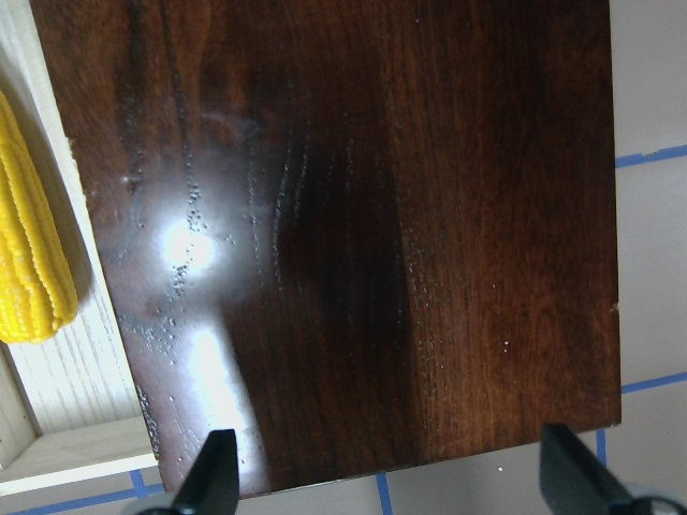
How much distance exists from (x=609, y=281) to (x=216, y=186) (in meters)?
0.210

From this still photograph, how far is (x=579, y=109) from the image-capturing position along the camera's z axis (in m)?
0.244

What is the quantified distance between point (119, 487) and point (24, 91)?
38.9 centimetres

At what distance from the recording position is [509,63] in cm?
23.6

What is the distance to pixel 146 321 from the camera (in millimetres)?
248

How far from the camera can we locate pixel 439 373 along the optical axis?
27.0 cm

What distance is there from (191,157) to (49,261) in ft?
0.417

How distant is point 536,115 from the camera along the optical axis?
0.795 ft

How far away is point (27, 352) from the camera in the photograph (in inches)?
13.31

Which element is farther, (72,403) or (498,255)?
(72,403)

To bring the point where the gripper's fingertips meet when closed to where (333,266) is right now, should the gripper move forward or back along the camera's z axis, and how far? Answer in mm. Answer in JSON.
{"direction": "forward", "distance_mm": 90}

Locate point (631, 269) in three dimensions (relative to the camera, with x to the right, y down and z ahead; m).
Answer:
(0.285, 0.010, 0.497)

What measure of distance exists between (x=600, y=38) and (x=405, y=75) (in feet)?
0.315

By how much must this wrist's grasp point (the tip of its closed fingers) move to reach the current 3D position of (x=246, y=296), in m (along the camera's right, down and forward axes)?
(-0.063, -0.039, 0.089)

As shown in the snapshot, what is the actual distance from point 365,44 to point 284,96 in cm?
4.4

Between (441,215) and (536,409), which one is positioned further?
(536,409)

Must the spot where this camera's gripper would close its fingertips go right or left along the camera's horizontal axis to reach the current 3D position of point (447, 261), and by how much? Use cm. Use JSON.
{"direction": "right", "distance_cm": 3.9}

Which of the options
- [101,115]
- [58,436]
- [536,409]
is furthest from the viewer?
[58,436]

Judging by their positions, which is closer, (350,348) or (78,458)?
(350,348)

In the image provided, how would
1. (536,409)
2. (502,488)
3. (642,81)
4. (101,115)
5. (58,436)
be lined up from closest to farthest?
(101,115) < (536,409) < (58,436) < (642,81) < (502,488)

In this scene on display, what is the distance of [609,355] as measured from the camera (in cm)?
27.6

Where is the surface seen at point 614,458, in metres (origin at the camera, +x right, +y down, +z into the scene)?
(0.292, 0.217, 0.540)

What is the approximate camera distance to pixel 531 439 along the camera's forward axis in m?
0.284

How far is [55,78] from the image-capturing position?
0.721 feet

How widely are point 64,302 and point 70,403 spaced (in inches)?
3.69

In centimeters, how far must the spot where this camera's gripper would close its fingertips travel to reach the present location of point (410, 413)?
11.8

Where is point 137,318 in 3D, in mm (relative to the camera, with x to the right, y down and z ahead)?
(-103, 29, 247)
